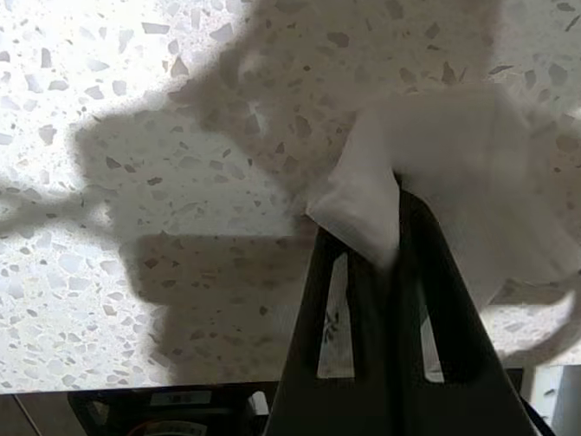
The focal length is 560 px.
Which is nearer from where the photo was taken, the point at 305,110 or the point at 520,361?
the point at 305,110

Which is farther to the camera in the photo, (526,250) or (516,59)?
(526,250)

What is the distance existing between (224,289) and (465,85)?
7.7cm

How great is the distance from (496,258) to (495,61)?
0.051m

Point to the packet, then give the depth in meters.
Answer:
[457,151], 0.120 meters

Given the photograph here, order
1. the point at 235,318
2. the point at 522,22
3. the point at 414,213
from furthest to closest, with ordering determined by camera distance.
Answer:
the point at 235,318 > the point at 414,213 > the point at 522,22

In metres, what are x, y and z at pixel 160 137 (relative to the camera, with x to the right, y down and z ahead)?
(-0.027, -0.017, 0.123)

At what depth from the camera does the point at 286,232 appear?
13.5 cm

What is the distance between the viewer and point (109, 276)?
146 millimetres

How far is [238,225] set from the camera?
13.5 cm

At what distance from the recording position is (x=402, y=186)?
0.416 ft

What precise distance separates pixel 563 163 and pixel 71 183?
0.361ft

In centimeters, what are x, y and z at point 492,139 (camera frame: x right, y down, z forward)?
(4.3, -1.7, 11.7)

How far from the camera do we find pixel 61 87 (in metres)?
0.118

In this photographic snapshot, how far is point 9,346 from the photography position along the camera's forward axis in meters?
0.163

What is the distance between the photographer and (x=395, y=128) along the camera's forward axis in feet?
0.384

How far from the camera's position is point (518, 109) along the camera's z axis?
0.374 feet

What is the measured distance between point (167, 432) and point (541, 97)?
1.047 feet
